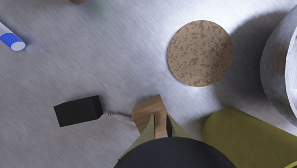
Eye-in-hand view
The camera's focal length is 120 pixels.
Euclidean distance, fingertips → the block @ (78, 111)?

11.5 cm.

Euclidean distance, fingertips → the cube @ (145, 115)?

2.2 cm.

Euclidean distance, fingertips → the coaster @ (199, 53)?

11.1 cm.

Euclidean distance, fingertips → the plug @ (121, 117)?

7.2 cm.

